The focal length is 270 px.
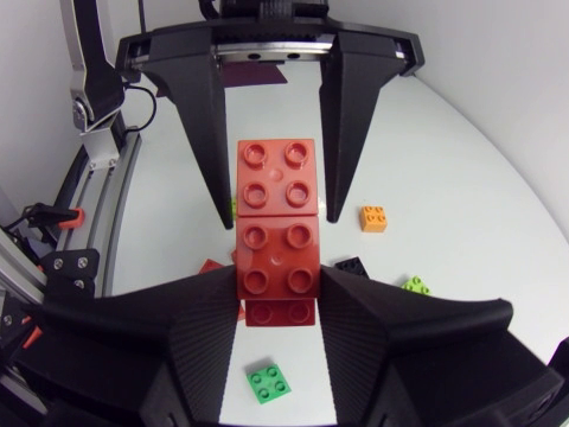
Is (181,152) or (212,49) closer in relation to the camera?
(212,49)

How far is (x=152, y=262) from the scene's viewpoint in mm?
301

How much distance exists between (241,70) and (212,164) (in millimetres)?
732

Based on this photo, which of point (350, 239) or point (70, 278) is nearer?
point (70, 278)

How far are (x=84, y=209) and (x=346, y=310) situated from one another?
1.209ft

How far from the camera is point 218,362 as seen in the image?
7.4 cm

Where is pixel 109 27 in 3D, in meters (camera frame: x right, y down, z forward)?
(-1.660, -1.725, 1.686)

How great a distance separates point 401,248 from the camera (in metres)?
0.340

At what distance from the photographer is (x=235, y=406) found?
208 millimetres

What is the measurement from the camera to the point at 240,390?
21.9cm

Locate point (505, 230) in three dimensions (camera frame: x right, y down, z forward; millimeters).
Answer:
(404, 38, 371)

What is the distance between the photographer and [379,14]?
0.916 metres

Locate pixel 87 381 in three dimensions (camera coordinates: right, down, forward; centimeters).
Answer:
(-3.1, 2.7, 2.8)

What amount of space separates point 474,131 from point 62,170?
2.116 meters

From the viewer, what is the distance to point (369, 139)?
0.507 metres

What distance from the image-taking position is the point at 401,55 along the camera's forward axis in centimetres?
11.8

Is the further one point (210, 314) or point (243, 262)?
point (243, 262)

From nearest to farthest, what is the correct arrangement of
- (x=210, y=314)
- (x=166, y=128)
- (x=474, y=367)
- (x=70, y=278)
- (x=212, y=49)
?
1. (x=474, y=367)
2. (x=210, y=314)
3. (x=212, y=49)
4. (x=70, y=278)
5. (x=166, y=128)

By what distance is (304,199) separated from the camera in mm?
109

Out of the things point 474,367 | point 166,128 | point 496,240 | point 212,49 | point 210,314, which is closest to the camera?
point 474,367

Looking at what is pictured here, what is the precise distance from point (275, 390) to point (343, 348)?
0.189 m

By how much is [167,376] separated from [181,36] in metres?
0.123

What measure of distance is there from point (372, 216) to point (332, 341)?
0.287 metres
